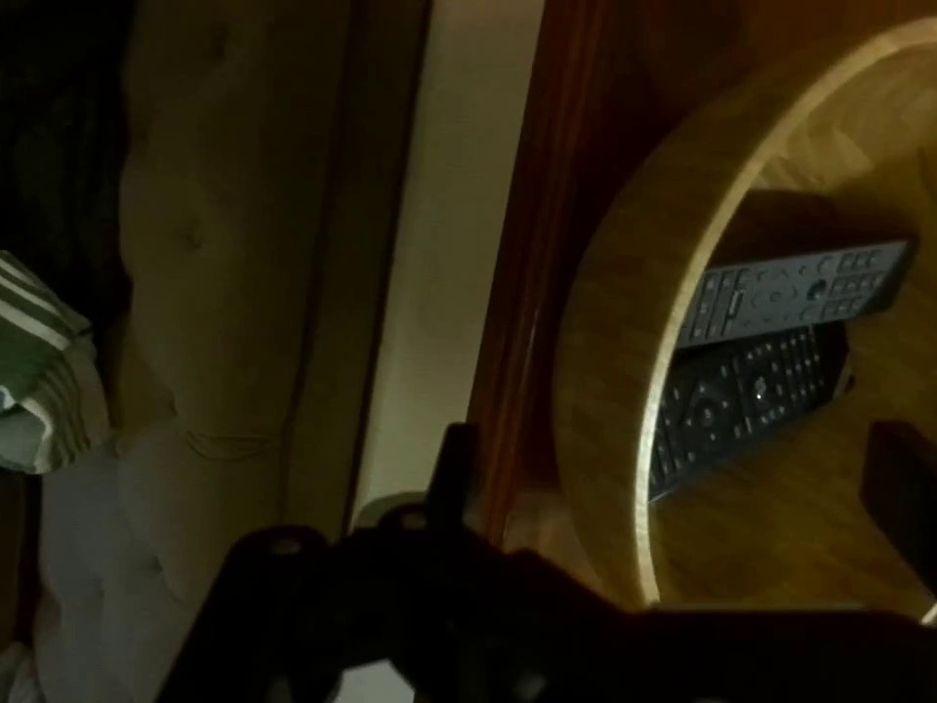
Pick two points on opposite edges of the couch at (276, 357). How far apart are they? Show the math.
Actual size ~ 25.8 cm
Edges: (108, 330), (370, 372)
Size in the image = sqrt((370 - 108)**2 + (372 - 330)**2) = 265 px
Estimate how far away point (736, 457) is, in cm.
40.5
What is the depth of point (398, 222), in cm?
68.8
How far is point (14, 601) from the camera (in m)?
0.837
